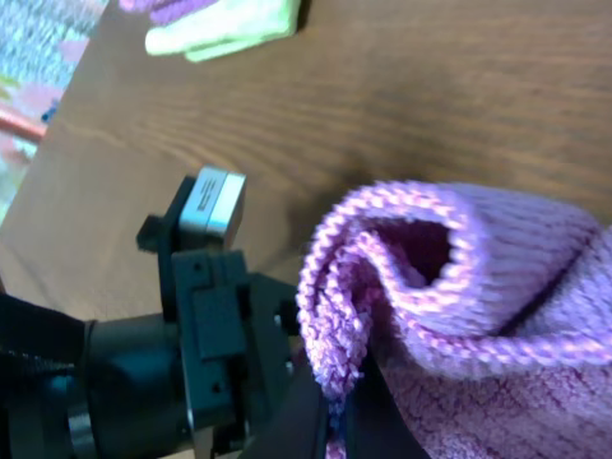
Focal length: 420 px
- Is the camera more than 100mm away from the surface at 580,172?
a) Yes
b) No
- a) Yes
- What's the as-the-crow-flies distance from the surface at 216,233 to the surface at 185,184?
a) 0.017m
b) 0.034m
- b) 0.034m
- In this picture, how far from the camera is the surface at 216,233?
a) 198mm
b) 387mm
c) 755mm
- a) 198mm
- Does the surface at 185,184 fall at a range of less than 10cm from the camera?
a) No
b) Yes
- a) No
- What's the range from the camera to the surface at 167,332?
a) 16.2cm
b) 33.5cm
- a) 16.2cm
